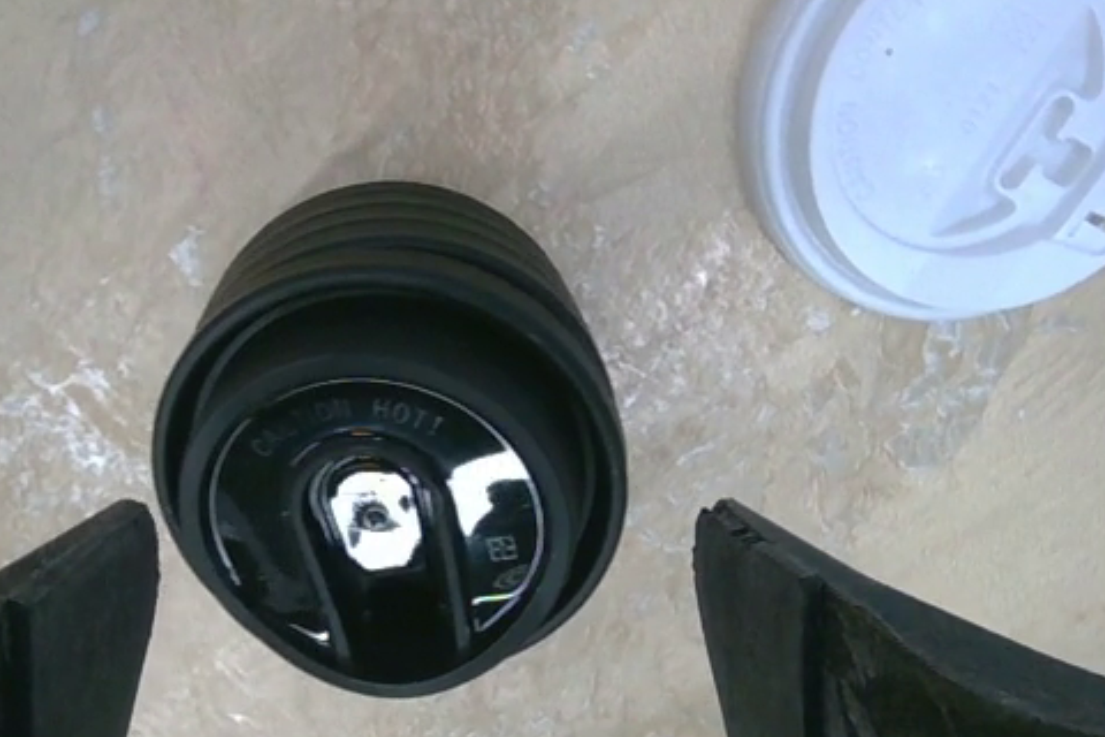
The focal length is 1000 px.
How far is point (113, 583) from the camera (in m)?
0.129
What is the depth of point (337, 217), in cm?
19.3
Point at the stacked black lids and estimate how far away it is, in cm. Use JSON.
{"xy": [385, 475], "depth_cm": 16.3}
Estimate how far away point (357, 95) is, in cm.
21.1
